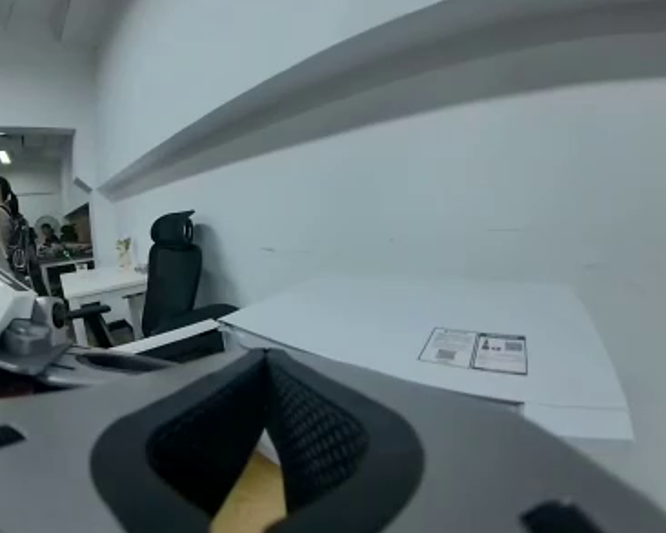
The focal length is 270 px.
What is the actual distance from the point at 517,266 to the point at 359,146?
0.481m

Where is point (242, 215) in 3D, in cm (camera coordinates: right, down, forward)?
(-34.7, -19.5, 101.5)

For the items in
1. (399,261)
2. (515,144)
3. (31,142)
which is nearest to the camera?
(515,144)

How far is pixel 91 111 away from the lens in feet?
6.080

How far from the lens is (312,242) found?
0.858 metres

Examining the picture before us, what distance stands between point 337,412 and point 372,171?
27.57 inches

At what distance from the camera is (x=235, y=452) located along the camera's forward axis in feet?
0.296

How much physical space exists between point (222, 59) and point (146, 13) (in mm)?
1168

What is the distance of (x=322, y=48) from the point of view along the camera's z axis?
20.59 inches

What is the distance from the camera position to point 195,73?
2.636 feet

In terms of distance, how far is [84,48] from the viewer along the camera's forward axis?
1.598 metres

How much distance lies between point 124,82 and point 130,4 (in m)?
0.745

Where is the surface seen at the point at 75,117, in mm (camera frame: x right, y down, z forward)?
(-2575, -1454, 1736)

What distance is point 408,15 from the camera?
0.418 metres

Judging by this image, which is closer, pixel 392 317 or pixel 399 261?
pixel 392 317

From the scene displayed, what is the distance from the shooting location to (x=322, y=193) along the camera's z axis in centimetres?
80.2

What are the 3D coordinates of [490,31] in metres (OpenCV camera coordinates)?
(0.389, -0.494, 0.465)

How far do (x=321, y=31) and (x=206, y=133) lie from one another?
2.409 ft

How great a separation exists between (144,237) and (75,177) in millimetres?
1361

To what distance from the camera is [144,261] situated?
1720 millimetres

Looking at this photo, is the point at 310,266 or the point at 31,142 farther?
the point at 31,142

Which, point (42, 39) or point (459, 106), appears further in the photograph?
point (42, 39)

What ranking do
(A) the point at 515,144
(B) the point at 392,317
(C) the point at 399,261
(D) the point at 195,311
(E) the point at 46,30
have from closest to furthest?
(B) the point at 392,317 < (A) the point at 515,144 < (C) the point at 399,261 < (D) the point at 195,311 < (E) the point at 46,30
